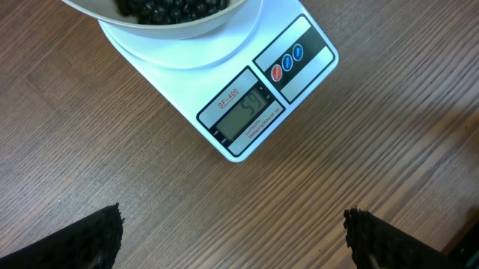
- the grey display distance from fingertips: 142 mm
- gripper centering move for the bowl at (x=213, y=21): left by 15 mm, up by 70 mm
- the scale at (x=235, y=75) distance from fingertips: 153 mm
- the bowl approach-axis distance ahead of gripper: 86 mm
